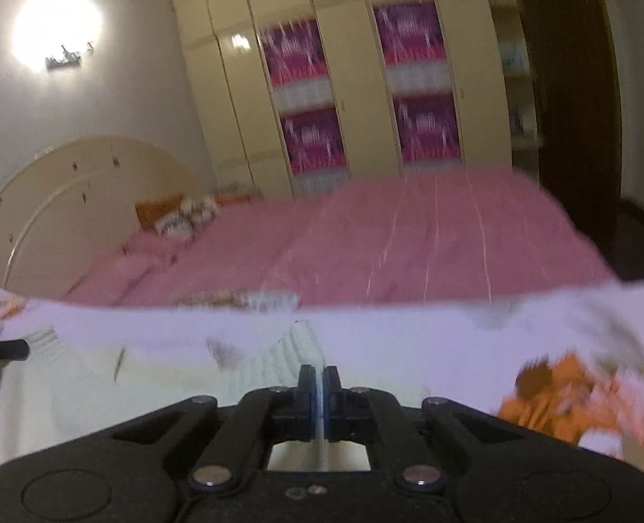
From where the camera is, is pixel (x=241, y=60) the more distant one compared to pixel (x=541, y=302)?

Yes

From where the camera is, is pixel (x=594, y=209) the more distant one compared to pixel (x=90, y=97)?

Yes

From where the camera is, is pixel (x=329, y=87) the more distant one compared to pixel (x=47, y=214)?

Yes

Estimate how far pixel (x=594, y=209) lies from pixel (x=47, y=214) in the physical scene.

Approximately 12.3 feet.

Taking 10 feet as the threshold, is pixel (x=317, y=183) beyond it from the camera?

No

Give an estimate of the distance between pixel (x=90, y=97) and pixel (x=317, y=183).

Roughly 5.2 feet in a straight line.

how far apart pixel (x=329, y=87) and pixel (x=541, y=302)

Somewhere around 7.3 feet.

